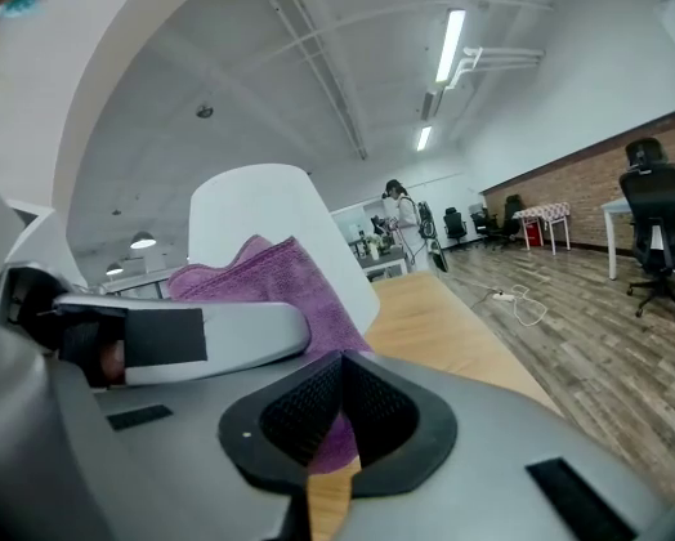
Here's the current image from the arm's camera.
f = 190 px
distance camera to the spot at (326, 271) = 17 centimetres.
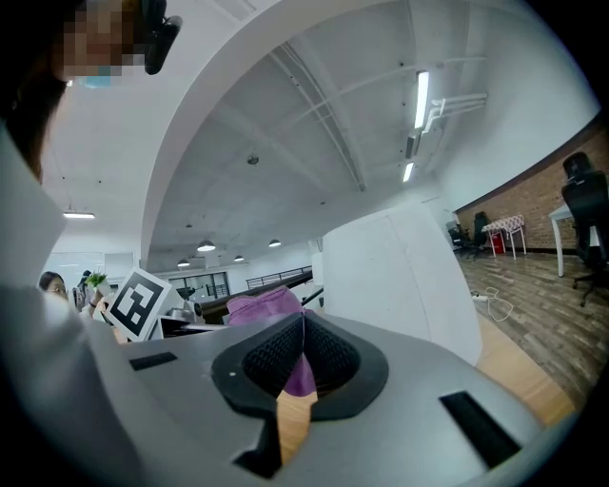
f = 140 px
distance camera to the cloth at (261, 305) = 16 centimetres.
